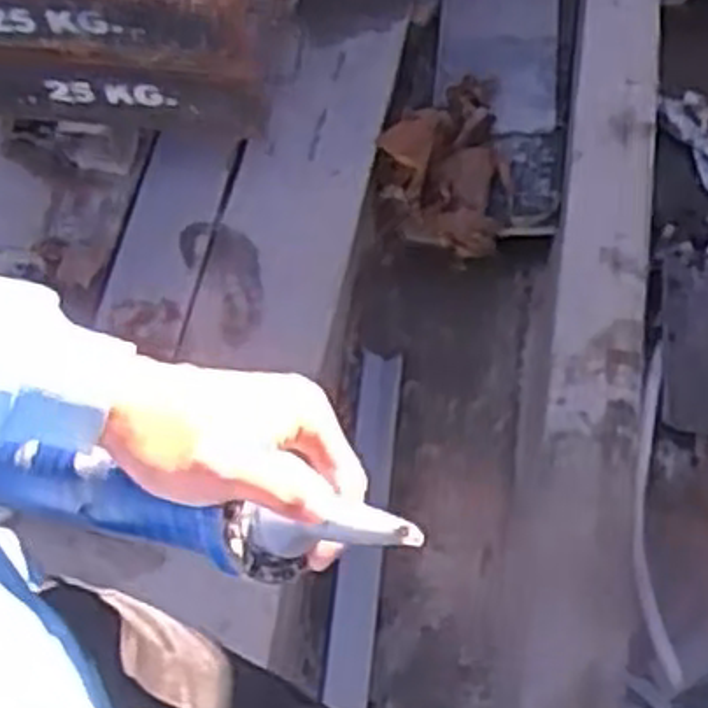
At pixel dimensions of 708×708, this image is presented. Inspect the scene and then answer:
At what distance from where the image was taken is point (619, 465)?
1.514 meters

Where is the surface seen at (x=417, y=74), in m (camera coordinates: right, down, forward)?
(0.111, -0.486, 1.967)

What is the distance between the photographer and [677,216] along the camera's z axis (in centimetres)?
185.6

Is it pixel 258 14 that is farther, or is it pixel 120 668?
pixel 258 14

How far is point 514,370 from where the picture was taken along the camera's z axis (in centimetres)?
179.6

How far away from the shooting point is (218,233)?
168.9cm

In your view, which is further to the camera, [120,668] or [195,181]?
[195,181]

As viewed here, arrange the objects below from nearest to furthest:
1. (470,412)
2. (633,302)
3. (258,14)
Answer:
1. (258,14)
2. (633,302)
3. (470,412)

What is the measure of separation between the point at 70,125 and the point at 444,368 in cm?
68.0

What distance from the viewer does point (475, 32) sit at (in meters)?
2.020

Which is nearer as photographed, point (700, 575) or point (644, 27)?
point (700, 575)

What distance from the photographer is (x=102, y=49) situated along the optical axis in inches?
56.50

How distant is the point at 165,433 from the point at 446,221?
136.5cm

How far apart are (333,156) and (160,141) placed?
26.2 cm

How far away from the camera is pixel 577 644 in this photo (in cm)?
145.6

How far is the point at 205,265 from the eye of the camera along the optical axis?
1689mm

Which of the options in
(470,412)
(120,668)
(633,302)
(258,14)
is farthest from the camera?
(470,412)

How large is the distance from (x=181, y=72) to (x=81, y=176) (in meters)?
0.329

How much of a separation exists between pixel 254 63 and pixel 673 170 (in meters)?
0.779

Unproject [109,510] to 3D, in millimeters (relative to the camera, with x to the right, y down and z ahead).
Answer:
(-124, 79, 586)

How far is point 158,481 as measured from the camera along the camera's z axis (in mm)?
486

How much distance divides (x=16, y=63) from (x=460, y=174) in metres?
0.730

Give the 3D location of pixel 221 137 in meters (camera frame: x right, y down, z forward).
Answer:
(-0.198, -0.323, 1.688)
